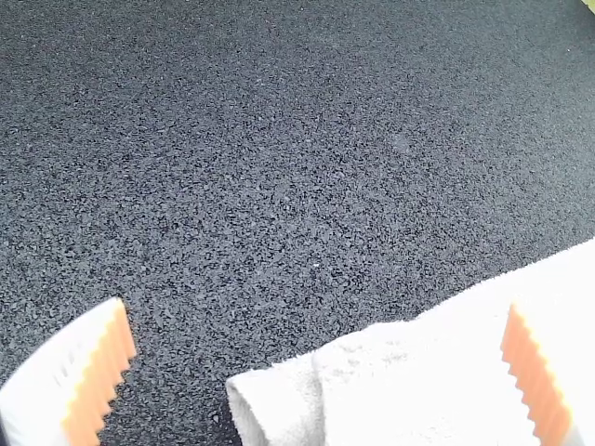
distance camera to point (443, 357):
17 centimeters.
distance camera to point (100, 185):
21 centimeters.
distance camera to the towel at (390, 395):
16 centimeters.
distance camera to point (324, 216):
25 centimeters.
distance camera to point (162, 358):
18 centimeters.
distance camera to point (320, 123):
28 centimeters.
